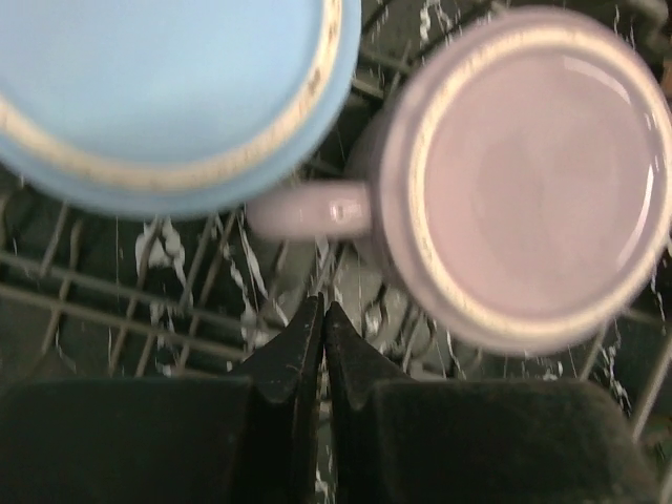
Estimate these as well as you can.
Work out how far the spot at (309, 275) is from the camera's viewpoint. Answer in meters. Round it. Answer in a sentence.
In camera coordinates, the spot at (309, 275) has a depth of 0.21 meters.

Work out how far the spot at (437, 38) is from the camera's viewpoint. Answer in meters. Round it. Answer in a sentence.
In camera coordinates, the spot at (437, 38) has a depth of 0.20 meters.

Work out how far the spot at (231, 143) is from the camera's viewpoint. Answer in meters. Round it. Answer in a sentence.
In camera coordinates, the spot at (231, 143) has a depth of 0.10 meters.

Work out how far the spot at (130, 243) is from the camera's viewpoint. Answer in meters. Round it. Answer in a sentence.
In camera coordinates, the spot at (130, 243) has a depth of 0.19 meters.

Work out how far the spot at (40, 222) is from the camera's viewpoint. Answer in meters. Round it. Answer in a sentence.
In camera coordinates, the spot at (40, 222) has a depth of 0.18 meters.

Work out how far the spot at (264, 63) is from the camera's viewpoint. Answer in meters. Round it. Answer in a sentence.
In camera coordinates, the spot at (264, 63) has a depth of 0.10 meters.

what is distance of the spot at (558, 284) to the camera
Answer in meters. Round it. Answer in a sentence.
The camera sees the spot at (558, 284) at a depth of 0.12 meters.

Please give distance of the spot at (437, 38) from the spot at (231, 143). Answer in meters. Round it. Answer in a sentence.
The estimated distance from the spot at (231, 143) to the spot at (437, 38) is 0.15 meters.

